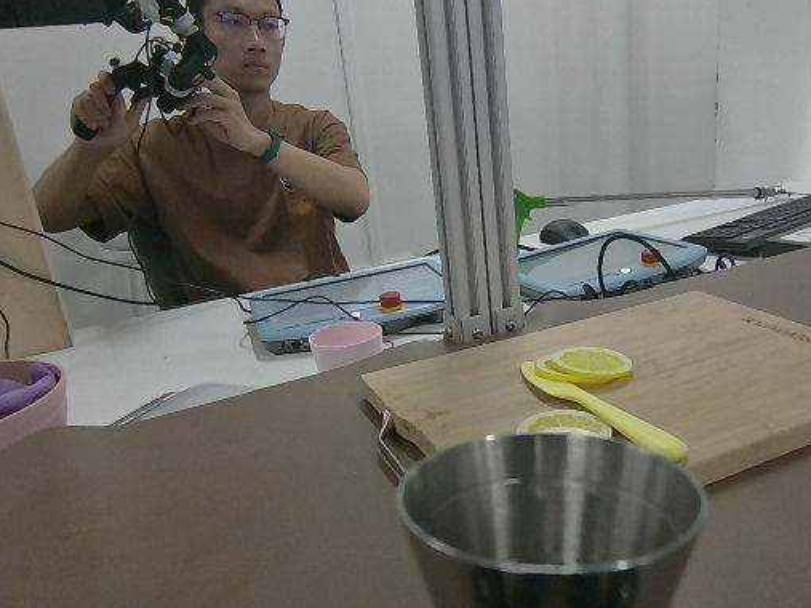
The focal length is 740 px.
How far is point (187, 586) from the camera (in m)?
0.373
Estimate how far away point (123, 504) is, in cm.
44.9
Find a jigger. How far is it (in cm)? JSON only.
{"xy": [554, 540], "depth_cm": 13.8}
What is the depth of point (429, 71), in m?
0.570
